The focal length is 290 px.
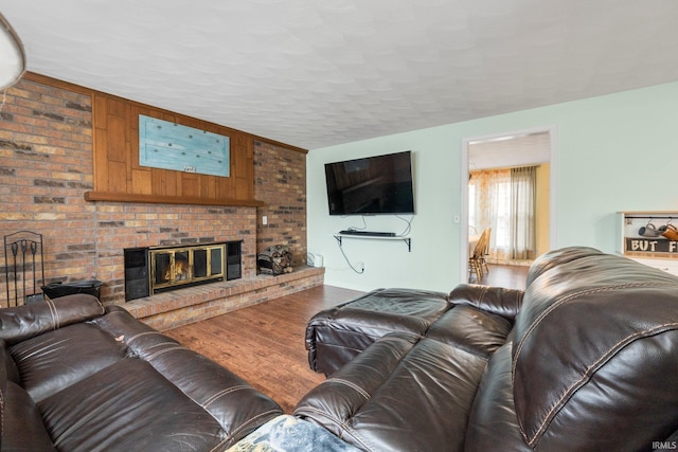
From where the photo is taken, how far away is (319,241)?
498 cm

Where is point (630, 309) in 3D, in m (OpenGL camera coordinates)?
(0.55, -0.16, -0.54)

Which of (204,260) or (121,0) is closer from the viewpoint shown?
(121,0)

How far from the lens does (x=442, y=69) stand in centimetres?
232

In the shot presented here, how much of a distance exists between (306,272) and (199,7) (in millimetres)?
3435

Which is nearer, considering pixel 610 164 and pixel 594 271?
pixel 594 271

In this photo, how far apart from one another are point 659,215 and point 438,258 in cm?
207

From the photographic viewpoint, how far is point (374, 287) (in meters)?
4.42

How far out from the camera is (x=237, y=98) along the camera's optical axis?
2832 millimetres

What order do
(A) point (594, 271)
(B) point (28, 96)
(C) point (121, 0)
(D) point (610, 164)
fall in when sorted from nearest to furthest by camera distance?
(A) point (594, 271) < (C) point (121, 0) < (B) point (28, 96) < (D) point (610, 164)

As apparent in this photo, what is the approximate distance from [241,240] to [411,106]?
8.87 ft

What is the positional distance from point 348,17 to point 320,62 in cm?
52

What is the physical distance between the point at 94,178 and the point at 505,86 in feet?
12.9

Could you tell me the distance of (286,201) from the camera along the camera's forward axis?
15.4 feet

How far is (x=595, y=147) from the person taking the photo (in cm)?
286

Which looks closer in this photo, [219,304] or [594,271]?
[594,271]

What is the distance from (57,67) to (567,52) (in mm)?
3869

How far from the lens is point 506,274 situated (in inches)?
218

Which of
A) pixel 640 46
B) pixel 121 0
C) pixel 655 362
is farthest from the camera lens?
pixel 640 46

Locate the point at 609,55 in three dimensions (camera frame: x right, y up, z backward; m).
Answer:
(2.01, 1.26, -2.12)

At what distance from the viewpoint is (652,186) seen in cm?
265

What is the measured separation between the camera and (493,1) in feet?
5.32

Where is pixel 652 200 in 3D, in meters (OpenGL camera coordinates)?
(2.90, 0.24, -2.65)
